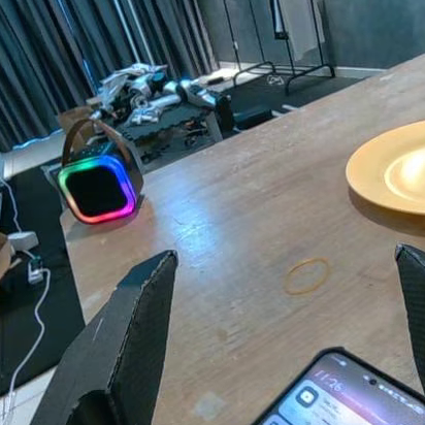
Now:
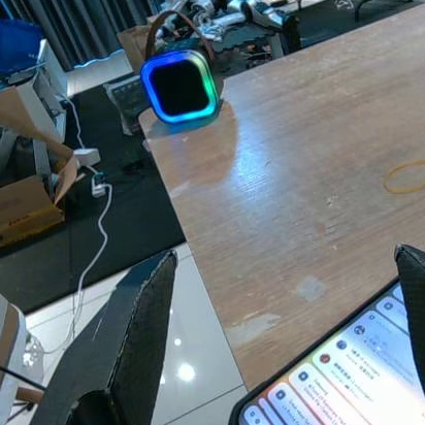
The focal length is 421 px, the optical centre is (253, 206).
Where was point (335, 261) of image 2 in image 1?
[234, 373]
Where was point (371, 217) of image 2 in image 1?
[270, 321]
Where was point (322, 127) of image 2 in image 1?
[233, 224]
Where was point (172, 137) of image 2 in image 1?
[91, 239]
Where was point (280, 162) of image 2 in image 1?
[191, 264]
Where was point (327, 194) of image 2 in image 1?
[232, 298]
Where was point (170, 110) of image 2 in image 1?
[89, 211]
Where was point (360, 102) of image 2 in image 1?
[268, 197]
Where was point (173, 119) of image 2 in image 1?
[93, 219]
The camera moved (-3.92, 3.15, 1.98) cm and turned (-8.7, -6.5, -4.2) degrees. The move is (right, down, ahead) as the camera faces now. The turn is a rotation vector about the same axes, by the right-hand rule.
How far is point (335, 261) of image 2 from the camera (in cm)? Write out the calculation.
Same point in image 1: (234, 373)
Lens distortion: small
Corrected for the turn = (234, 373) rotated by (8.7, 6.5, 4.2) degrees = (272, 303)
Disparity in x = 272 - 335 = -63 px
Pixels from centre = 272 - 253 = 19 px
Depth = (focal length * move right - pixels from centre * move ahead) / disparity = (421 * (-3.92) - 19 * 1.98) / (-63) = (-1650.32 - 37.62) / (-63) = -1687.94 / (-63) = 26.8 cm
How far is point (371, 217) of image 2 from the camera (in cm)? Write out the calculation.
Same point in image 1: (270, 321)
Lens distortion: small
Corrected for the turn = (270, 321) rotated by (8.7, 6.5, 4.2) degrees = (311, 258)
Disparity in x = 311 - 371 = -60 px
Pixels from centre = 311 - 253 = 58 px
Depth = (focal length * move right - pixels from centre * move ahead) / disparity = (421 * (-3.92) - 58 * 1.98) / (-60) = (-1650.32 - 114.84) / (-60) = -1765.16 / (-60) = 29.4 cm
